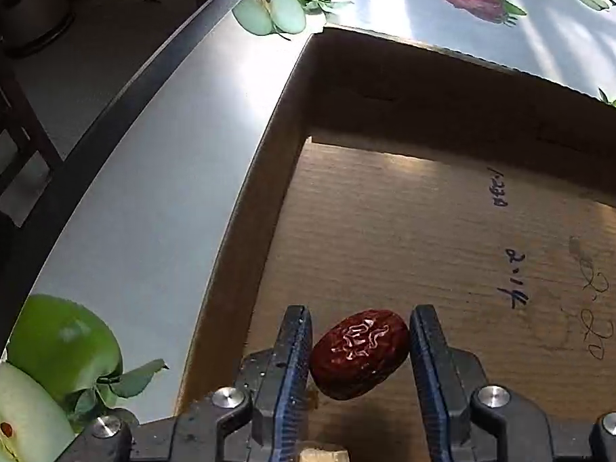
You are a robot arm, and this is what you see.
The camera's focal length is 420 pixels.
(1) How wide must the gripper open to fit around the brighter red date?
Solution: around 21 mm
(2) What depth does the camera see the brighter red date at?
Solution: around 108 mm
